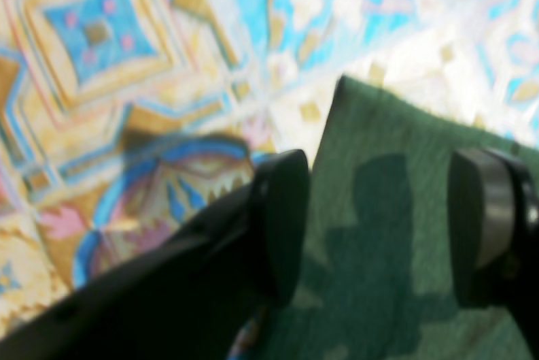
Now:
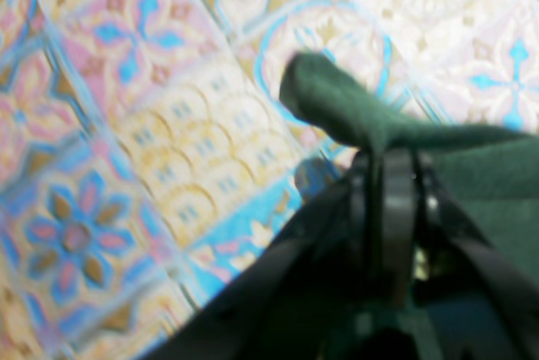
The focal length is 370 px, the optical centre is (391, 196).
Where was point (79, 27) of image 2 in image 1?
out of view
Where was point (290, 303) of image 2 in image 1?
on the gripper
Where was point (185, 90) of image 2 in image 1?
out of view
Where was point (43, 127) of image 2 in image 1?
out of view
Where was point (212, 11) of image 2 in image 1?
out of view
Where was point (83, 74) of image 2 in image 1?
out of view
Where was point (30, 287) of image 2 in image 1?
out of view
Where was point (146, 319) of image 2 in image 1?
out of view
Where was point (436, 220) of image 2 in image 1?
on the gripper
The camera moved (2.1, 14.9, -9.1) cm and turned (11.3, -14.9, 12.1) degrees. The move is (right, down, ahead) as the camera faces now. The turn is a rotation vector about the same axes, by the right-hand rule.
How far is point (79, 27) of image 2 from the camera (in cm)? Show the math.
Same point in image 1: out of view, so can't triangulate
Estimated depth ~ 25.3 cm
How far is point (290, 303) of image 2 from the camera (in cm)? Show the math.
Same point in image 1: it moves with the camera, so can't triangulate
Estimated depth ~ 7.2 cm
